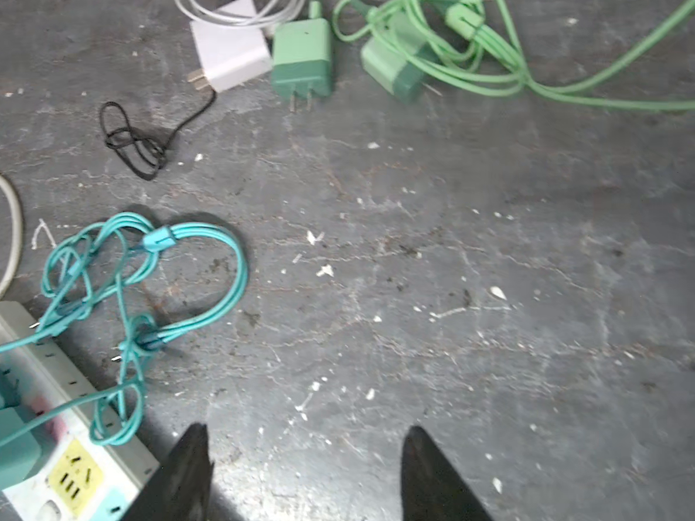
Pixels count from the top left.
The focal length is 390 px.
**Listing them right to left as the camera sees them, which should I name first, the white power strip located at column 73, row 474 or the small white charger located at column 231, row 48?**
The small white charger.

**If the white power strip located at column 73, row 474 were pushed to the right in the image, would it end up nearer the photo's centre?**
Yes.

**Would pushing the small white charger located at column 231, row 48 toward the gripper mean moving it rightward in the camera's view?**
Yes.

